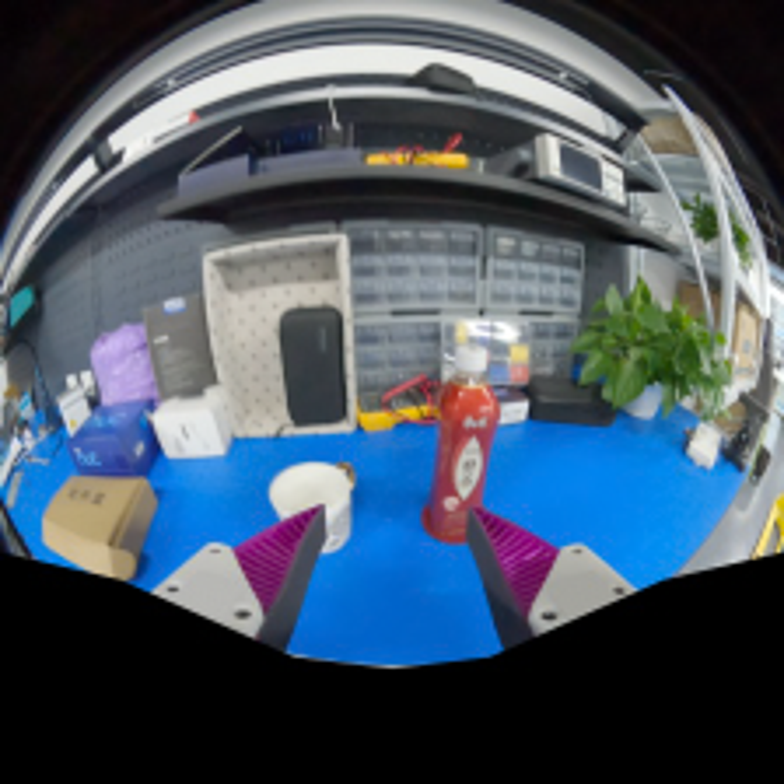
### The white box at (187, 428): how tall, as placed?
9.4 centimetres

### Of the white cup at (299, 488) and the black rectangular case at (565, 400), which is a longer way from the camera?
the black rectangular case

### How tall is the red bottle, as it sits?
22.3 centimetres

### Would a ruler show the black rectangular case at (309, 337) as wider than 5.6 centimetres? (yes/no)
yes

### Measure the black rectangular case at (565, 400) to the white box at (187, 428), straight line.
72.0 centimetres

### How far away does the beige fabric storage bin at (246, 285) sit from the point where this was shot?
50.2 centimetres

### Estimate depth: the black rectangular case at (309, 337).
48.6 centimetres

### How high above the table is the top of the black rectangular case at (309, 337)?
22.1 centimetres

